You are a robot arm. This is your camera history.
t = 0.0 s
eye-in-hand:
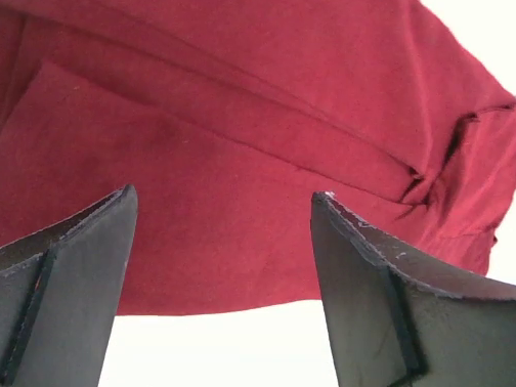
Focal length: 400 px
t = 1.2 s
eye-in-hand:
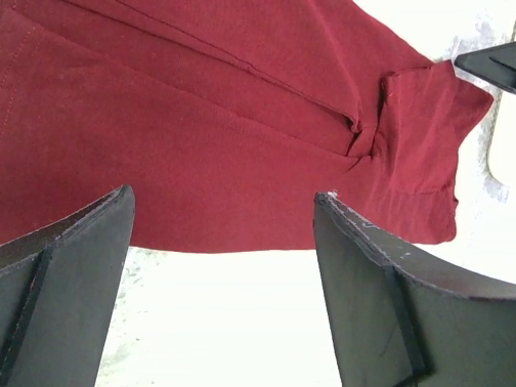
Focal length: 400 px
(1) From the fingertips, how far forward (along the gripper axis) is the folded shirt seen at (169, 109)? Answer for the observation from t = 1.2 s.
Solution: 12 cm
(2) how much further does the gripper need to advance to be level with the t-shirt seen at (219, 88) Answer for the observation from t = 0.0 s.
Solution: 8 cm
